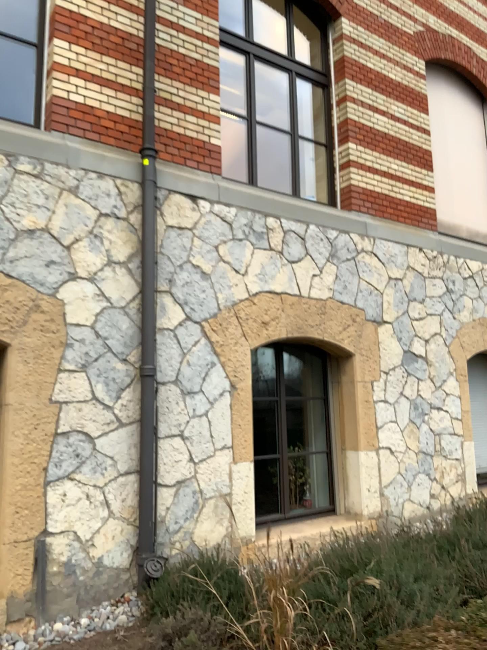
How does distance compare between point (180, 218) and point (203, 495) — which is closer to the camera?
point (203, 495)

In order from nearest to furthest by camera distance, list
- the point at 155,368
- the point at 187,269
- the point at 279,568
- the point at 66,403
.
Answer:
the point at 279,568, the point at 66,403, the point at 155,368, the point at 187,269

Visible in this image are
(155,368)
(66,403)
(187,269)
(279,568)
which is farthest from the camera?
(187,269)

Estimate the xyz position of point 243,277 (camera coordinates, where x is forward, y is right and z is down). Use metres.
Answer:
(4.88, 0.01, -0.37)

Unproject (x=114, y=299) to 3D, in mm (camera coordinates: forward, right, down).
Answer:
(4129, -978, -140)

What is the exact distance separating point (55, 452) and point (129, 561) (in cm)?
96

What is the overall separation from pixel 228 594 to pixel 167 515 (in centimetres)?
88

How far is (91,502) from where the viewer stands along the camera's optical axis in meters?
3.81

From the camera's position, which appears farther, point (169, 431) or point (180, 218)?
point (180, 218)

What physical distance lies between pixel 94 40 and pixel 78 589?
164 inches

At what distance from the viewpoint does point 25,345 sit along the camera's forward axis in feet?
12.1

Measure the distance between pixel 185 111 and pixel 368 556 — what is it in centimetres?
394

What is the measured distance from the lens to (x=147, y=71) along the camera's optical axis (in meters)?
4.55

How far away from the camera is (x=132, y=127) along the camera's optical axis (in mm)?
4555

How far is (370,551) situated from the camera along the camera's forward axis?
3369 millimetres

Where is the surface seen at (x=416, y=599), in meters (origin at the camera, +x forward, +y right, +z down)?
(2.82, 0.90, 1.46)

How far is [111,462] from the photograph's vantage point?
3938mm

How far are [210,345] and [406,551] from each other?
2133mm

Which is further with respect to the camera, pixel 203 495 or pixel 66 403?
pixel 203 495

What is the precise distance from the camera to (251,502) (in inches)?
182

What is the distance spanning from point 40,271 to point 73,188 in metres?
0.71

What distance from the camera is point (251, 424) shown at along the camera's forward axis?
4875 millimetres

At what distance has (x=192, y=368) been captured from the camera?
445cm
